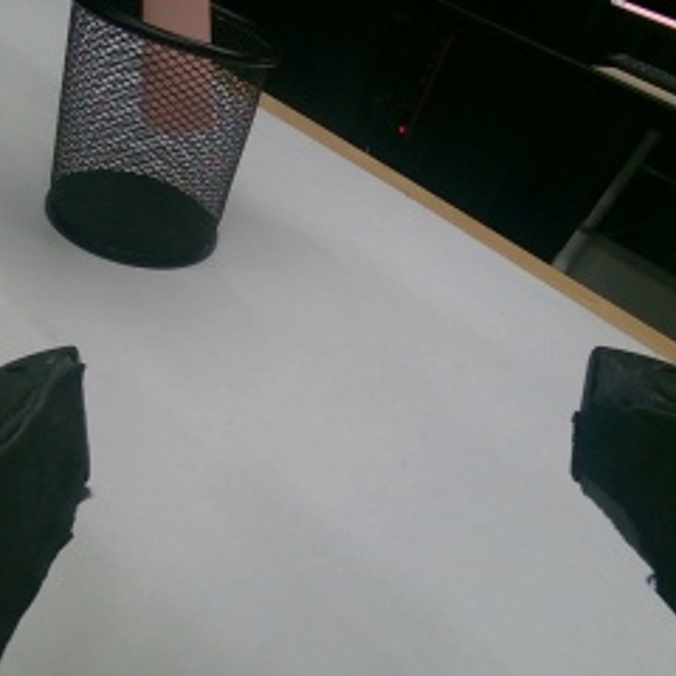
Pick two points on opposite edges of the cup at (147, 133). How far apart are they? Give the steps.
Real size ≈ 7.9 cm
Endpoints: (56, 121), (243, 146)
Apparent size = sqrt((243 - 56)^2 + (146 - 121)^2) = 189 px
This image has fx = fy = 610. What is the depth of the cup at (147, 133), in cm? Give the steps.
Distance = focal length * real size / apparent size = 610 * 7.9 / 189 = 25.5 cm
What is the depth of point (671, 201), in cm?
150.1
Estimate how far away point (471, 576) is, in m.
0.199
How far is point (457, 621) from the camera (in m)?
0.184
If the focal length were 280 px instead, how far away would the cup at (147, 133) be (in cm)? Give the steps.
Distance = focal length * real size / apparent size = 280 * 7.9 / 189 = 11.7 cm
